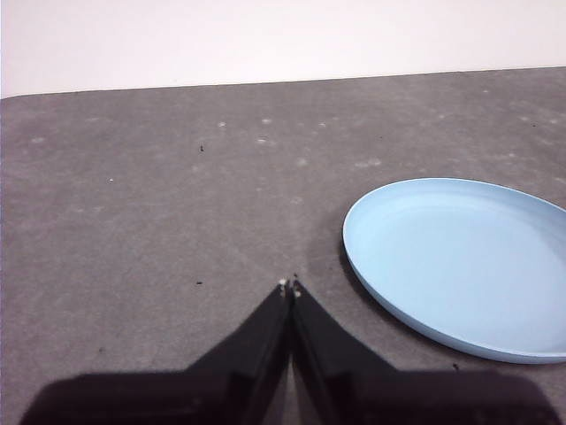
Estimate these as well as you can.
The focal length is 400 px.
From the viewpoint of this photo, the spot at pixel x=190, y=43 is 68.0cm away.
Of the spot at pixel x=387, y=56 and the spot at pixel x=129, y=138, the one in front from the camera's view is the spot at pixel x=129, y=138.
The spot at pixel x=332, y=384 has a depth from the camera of 6.8cm.
